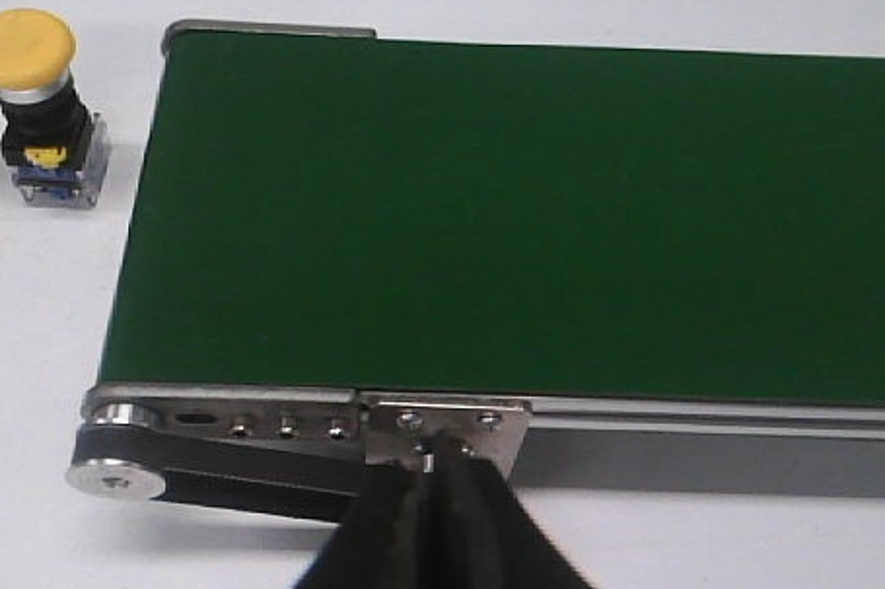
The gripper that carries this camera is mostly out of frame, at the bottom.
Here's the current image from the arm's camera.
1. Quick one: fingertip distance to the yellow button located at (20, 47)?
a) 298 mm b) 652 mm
a
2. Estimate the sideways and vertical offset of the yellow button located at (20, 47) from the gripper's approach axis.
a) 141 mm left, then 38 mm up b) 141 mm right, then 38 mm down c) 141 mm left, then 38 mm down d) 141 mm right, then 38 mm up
a
